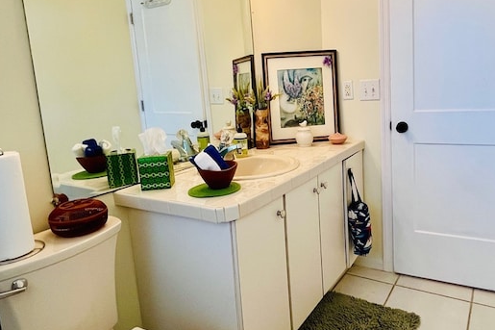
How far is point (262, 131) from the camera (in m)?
2.242
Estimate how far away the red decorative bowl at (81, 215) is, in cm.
120.5
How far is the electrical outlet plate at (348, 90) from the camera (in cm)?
231.8
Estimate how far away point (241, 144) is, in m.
2.045
